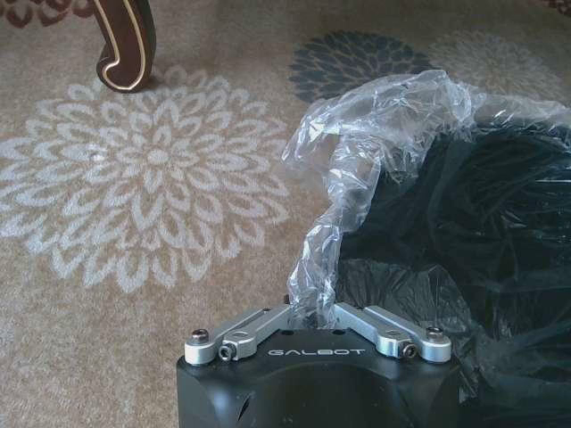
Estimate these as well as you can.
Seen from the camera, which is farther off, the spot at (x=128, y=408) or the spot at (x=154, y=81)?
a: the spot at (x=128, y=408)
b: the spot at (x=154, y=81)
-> b
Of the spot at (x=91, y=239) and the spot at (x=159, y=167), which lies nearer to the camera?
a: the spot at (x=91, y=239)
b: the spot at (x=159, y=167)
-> a
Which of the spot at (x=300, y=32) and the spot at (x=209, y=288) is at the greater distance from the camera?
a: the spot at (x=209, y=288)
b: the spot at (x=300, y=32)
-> b
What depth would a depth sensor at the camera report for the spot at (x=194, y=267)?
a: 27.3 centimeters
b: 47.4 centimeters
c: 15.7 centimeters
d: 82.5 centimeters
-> b
